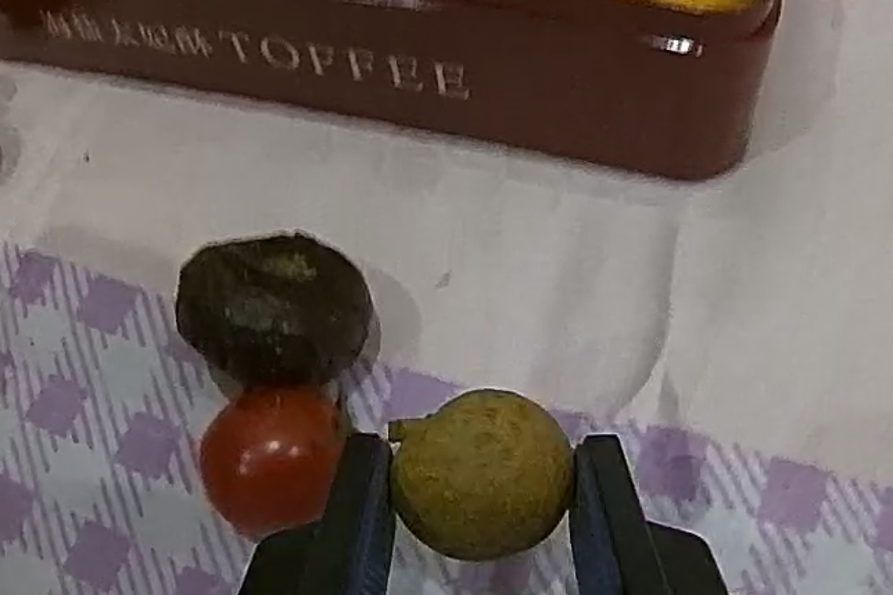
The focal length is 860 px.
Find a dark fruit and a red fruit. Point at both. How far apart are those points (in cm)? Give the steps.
Dark fruit: pixel (272, 311), depth ~ 15.0 cm
Red fruit: pixel (272, 450), depth ~ 14.2 cm
Offset across the image ~ 2.3 cm
Depth offset = 15.0 - 14.2 = 0.8 cm
Total distance = sqrt(offset across the image**2 + depth offset**2) = sqrt(2.3**2 + 0.8**2) = 2.4 cm
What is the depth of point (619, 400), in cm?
16.4
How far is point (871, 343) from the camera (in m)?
0.17
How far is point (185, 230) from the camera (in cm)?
19.2
